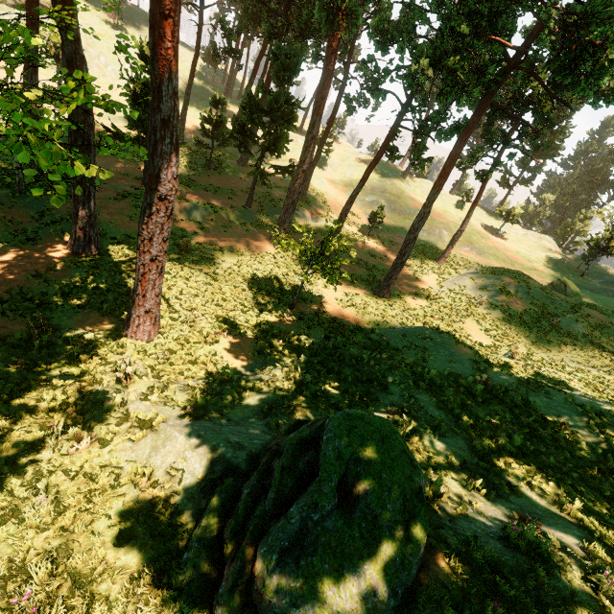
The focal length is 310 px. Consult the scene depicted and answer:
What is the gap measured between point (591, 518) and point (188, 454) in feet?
28.9

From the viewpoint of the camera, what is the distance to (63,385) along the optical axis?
27.4 ft

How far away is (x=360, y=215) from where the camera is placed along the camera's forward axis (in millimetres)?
37531

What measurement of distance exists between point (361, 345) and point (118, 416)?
31.7 feet

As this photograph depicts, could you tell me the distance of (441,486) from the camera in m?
7.28

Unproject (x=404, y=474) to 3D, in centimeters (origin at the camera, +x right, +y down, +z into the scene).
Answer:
(159, 274, 502)

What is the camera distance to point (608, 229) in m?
38.1

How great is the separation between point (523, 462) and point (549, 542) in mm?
3399

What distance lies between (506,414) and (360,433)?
26.0 ft

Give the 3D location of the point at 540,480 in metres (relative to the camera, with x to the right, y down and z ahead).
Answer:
(5.84, 4.33, 7.67)

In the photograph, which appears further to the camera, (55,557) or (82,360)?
(82,360)

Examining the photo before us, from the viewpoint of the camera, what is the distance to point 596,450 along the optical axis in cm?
957

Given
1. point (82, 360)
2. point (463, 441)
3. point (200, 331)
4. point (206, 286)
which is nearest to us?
point (463, 441)

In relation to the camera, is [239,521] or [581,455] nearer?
[239,521]

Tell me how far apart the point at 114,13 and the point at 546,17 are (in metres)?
71.7

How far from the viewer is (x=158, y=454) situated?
6.54 metres

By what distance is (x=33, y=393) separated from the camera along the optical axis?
7.78 meters

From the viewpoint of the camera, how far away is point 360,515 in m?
4.70

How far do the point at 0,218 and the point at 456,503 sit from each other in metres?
21.4

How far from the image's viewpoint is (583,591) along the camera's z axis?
473 cm

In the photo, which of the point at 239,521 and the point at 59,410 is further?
the point at 59,410

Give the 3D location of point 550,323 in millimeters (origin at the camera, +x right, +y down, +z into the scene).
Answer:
(18196, 1256, 22969)

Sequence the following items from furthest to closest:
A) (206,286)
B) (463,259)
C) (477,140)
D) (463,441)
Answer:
(477,140) → (463,259) → (206,286) → (463,441)
